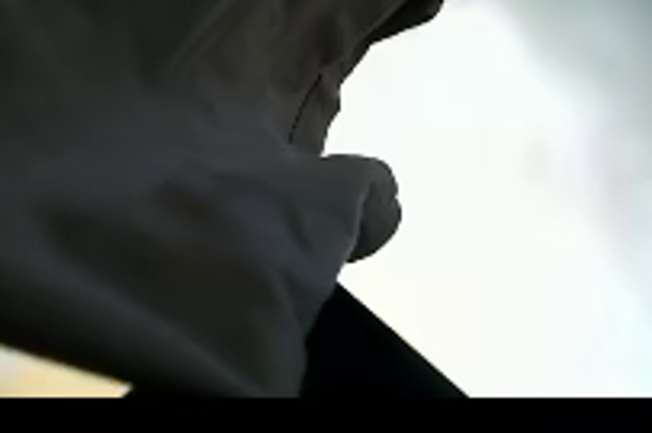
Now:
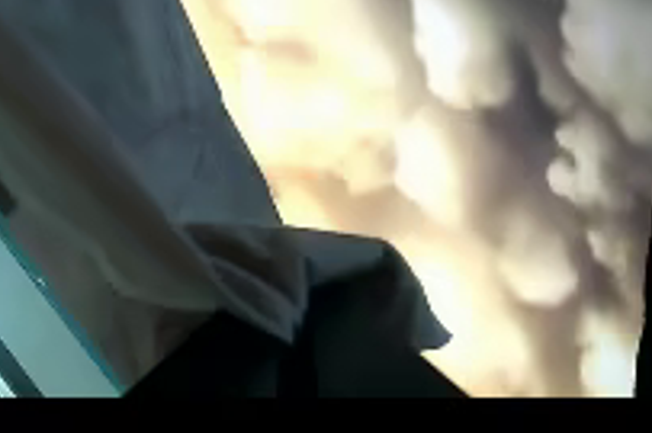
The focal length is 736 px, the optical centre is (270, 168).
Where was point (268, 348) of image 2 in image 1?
on the gripper
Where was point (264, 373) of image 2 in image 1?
on the gripper
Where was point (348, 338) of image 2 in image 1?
on the gripper
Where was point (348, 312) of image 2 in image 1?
on the gripper
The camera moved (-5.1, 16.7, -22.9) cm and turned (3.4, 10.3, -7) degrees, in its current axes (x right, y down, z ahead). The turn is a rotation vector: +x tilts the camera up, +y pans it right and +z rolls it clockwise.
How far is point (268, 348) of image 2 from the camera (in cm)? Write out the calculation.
Match in image 1: it moves with the camera, so can't triangulate
Depth ~ 14.6 cm
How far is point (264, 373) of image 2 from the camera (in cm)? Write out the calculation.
Match in image 1: it moves with the camera, so can't triangulate
Depth ~ 14.0 cm
